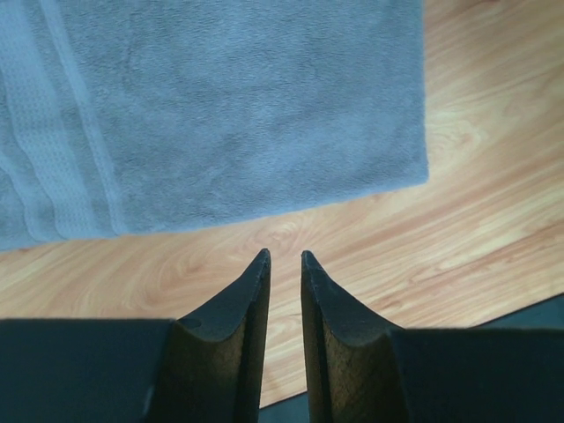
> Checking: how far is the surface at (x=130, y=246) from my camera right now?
approximately 28.8 cm
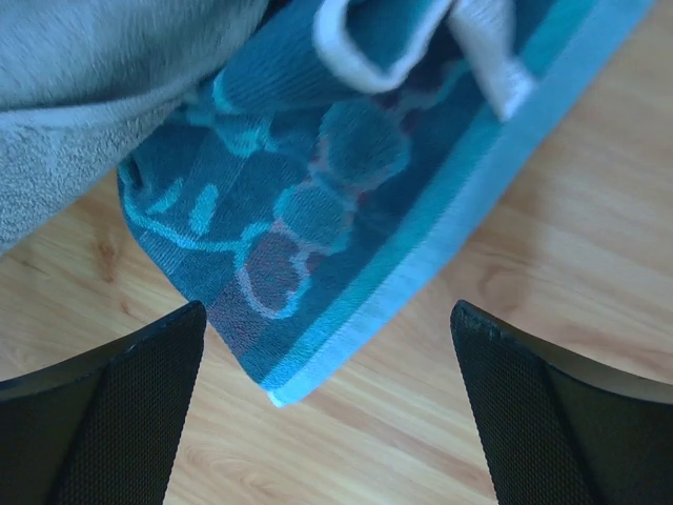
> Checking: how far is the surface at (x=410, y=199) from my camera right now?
approximately 16.3 cm
